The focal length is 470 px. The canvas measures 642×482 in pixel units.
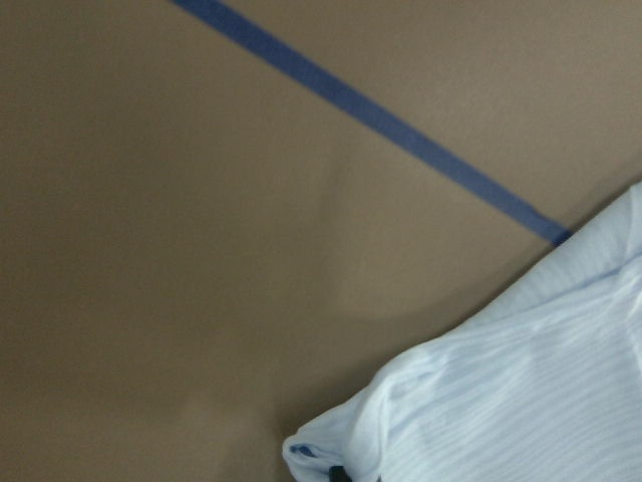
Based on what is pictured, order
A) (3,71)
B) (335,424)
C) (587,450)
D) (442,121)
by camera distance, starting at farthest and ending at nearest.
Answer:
(587,450), (442,121), (335,424), (3,71)

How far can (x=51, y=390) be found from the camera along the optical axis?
0.153 meters

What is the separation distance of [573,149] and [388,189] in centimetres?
9.6

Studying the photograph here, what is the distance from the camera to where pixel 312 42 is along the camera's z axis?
0.576ft

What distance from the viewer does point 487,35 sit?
0.201 m

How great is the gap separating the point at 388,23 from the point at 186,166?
3.84 inches

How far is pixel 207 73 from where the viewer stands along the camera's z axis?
6.47 inches

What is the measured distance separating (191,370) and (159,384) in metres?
0.011

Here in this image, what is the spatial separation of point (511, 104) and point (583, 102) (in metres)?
0.039

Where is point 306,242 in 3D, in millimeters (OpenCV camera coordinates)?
(-6, 0, 176)

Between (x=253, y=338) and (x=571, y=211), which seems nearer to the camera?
(x=253, y=338)

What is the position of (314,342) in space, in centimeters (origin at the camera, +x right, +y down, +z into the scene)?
(-0.3, 3.7, 17.6)

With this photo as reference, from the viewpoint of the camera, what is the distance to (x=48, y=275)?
0.152m

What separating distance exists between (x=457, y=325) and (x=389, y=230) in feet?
0.171

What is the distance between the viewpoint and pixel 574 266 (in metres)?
0.209

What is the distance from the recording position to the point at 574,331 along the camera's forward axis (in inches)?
8.26

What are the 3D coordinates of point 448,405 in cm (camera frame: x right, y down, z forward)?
(5.3, 6.8, 19.6)

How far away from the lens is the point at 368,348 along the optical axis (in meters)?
0.184

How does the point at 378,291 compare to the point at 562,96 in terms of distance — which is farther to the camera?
the point at 562,96

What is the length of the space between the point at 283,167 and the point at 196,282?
0.052 metres

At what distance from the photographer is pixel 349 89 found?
7.10 inches

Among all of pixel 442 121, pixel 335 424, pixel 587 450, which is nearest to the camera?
pixel 335 424

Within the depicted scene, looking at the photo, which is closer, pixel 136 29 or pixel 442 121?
pixel 136 29
